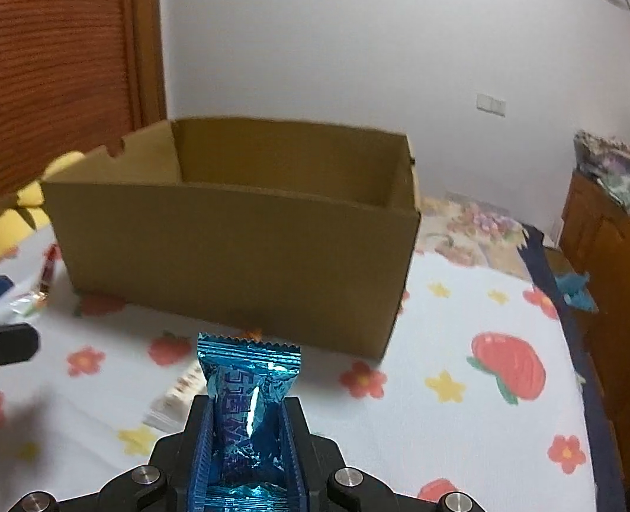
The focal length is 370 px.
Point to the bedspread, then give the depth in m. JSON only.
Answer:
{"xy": [462, 335], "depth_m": 0.286}

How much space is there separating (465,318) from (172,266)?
0.250m

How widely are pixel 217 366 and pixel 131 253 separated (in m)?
0.182

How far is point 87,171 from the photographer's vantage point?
0.303 meters

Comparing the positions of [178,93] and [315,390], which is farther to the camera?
[178,93]

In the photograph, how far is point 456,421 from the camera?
21.3cm

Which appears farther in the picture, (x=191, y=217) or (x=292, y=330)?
(x=292, y=330)

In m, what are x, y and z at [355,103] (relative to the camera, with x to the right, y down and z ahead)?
(0.240, -0.809, 1.817)

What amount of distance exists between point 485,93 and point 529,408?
184.8 cm

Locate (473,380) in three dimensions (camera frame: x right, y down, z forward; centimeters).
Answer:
(12.3, 8.6, 24.4)

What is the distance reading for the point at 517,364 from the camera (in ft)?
0.852

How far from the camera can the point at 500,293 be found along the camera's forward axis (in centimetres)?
34.0

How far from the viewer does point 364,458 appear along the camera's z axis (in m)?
0.186

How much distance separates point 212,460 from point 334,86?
1960mm

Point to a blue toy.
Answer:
(577,290)

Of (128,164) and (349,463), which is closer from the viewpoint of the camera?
(349,463)

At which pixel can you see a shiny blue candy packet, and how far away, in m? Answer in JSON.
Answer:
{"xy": [248, 412], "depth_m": 0.103}

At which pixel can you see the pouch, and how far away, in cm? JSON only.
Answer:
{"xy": [35, 293], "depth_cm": 13.4}

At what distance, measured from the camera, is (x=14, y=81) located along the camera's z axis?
24.08 inches

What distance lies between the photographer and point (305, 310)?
0.245 m

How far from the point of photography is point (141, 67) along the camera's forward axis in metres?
1.059
